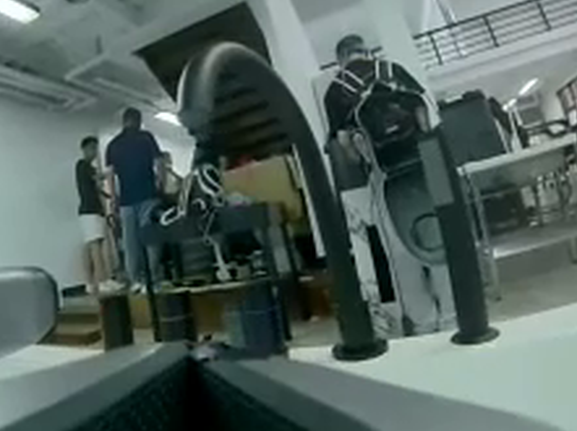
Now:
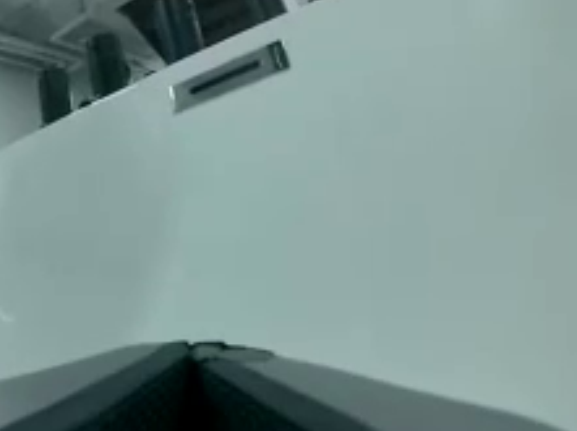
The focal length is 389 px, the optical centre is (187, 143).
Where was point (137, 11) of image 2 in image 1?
[153, 55]
